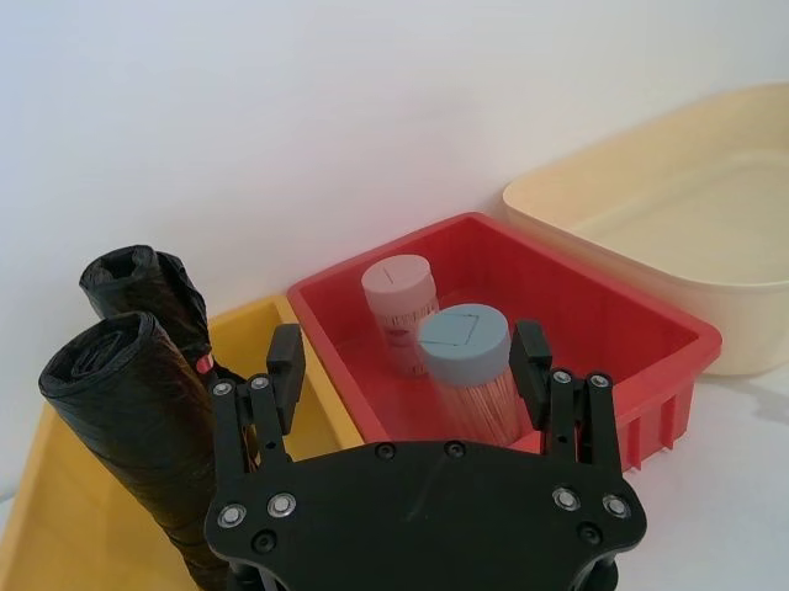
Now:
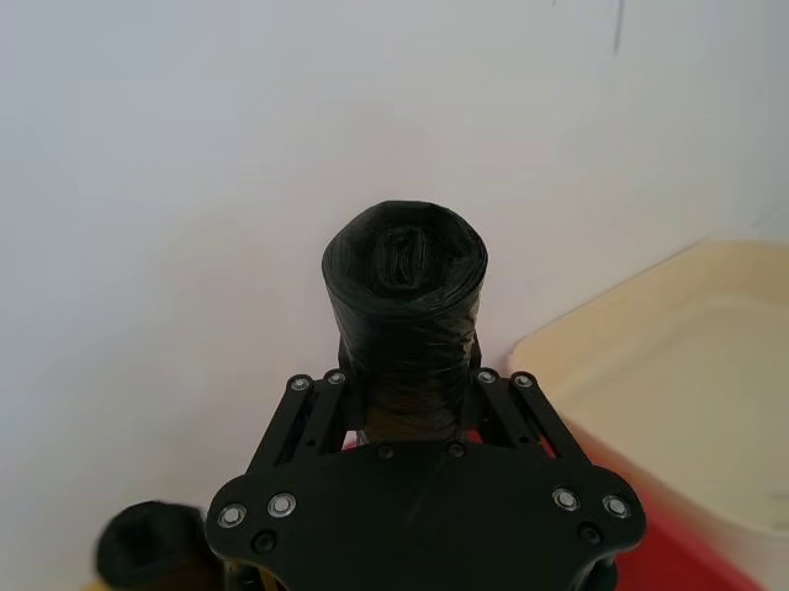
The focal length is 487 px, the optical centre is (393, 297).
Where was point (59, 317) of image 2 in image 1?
[54, 88]
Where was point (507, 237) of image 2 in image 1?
[497, 67]
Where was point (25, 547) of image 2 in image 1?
[45, 303]
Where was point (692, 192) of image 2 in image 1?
[716, 43]
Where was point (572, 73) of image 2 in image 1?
out of view
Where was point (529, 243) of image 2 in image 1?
[523, 78]
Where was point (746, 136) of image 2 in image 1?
out of view
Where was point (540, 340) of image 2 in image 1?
[536, 185]
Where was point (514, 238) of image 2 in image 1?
[506, 70]
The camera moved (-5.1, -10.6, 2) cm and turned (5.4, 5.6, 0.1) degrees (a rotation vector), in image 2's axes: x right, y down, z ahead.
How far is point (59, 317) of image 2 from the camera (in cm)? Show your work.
In image 1: (54, 88)
Lens distortion: small
Without the rotation = (54, 88) rotated by (-5.4, -5.6, -0.1) degrees = (-8, 128)
Shift in y = 128 - 317 = -189 px
Pixels from centre = 128 - 297 = -169 px
Depth = (focal length · move down - pixels from centre · move ahead) / shift = (487 · (-10.6) - (-169) · 2) / (-189) = (-5162.2 - (-338)) / (-189) = -4824.2 / (-189) = 25.5 cm
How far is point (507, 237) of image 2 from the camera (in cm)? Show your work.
In image 1: (497, 67)
Lens distortion: small
Without the rotation = (497, 67) rotated by (-5.4, -5.6, -0.1) degrees = (445, 124)
Shift in y = 124 - 237 = -113 px
Pixels from centre = 124 - 297 = -173 px
Depth = (focal length · move down - pixels from centre · move ahead) / shift = (487 · (-10.6) - (-173) · 2) / (-113) = (-5162.2 - (-346)) / (-113) = -4816.2 / (-113) = 42.6 cm
